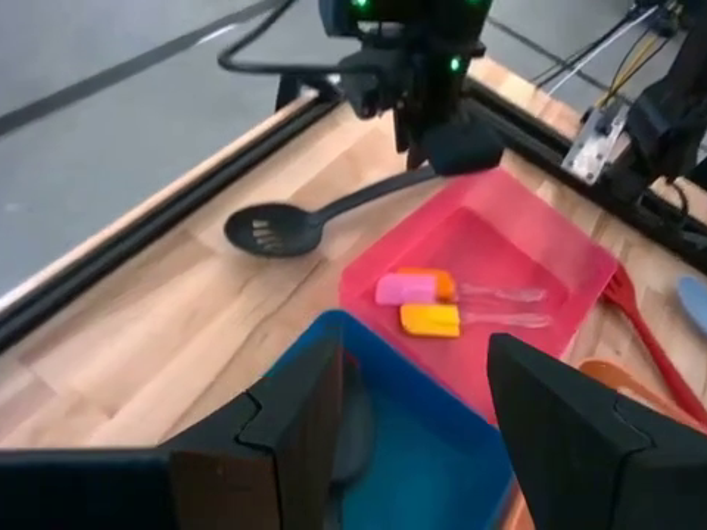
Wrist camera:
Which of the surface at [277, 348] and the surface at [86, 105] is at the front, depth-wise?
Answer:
The surface at [277, 348]
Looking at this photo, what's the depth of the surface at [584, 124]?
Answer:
73.0 cm
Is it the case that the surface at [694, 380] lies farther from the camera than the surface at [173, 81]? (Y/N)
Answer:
N
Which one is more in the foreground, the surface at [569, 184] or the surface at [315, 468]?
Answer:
The surface at [315, 468]
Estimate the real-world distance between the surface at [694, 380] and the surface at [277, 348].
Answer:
45.2 cm
